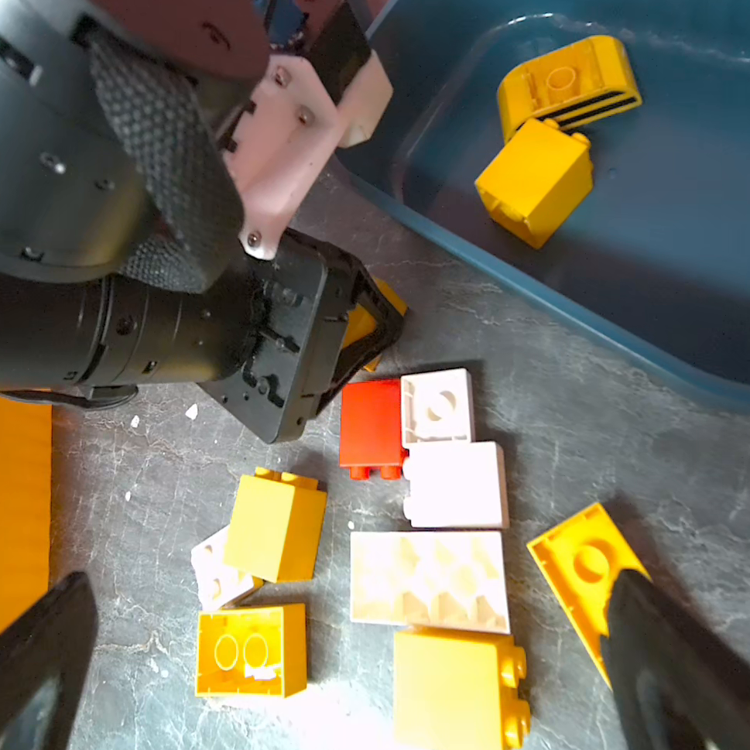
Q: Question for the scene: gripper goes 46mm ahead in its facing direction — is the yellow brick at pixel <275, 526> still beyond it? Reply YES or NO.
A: YES
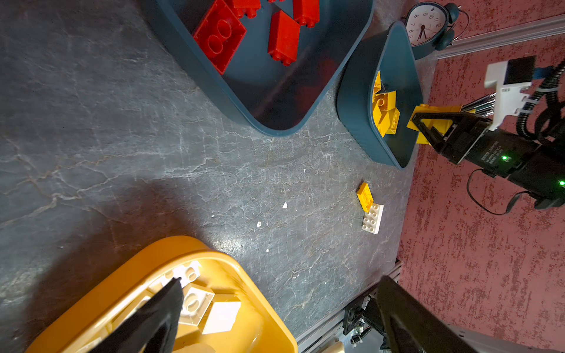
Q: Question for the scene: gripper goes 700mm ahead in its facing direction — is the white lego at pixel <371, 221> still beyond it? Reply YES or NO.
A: NO
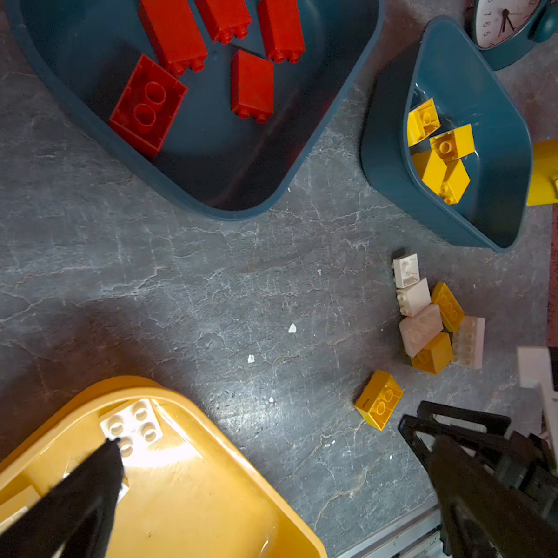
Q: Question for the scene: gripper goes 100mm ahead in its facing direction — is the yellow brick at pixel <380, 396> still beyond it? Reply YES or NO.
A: YES
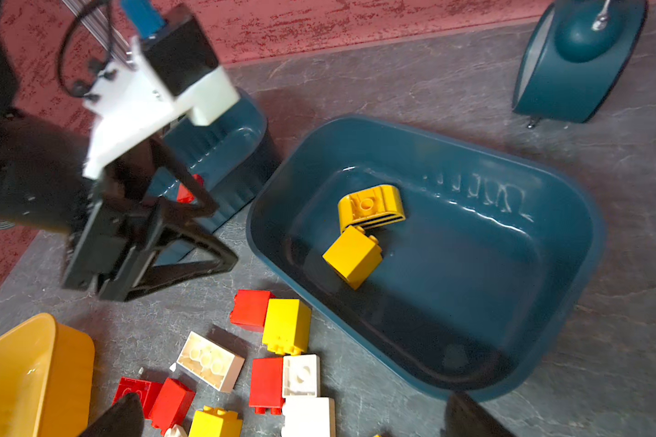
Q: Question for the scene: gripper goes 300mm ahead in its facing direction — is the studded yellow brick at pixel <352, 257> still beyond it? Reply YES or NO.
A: NO
